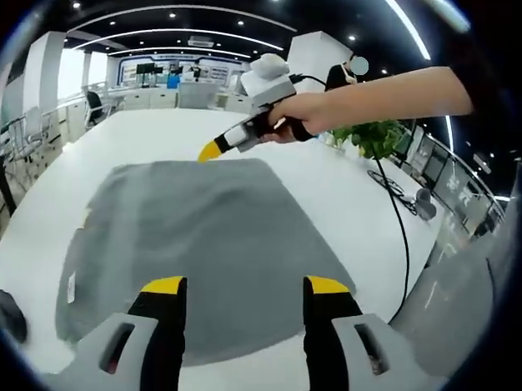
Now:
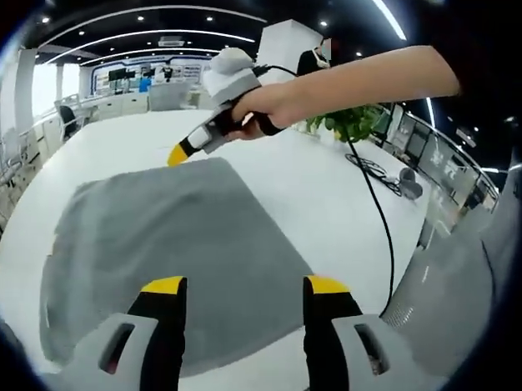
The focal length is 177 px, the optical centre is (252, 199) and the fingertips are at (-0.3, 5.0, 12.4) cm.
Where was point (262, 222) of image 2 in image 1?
[299, 223]
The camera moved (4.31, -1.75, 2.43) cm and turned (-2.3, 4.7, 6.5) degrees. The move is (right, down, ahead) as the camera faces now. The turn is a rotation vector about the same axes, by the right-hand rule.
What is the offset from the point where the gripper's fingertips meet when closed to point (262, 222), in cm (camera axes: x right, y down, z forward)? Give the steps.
Same point in image 1: (299, 223)
Lens distortion: too large to triangulate
Depth by eye ≈ 27.1 cm
Right of the camera = (x − centre x) × depth ÷ focal length = (262 − 252) × 27.1 ÷ 177 = 1.5 cm
Down from the camera = (y − centre y) × depth ÷ focal length = (222 − 199) × 27.1 ÷ 177 = 3.5 cm
From the fingertips = (right, down, depth) − fingertips = (1.5, 3.5, 27.1) − (-0.3, 5.0, 12.4) = (1.8, -1.5, 14.7) cm
Between the fingers? no
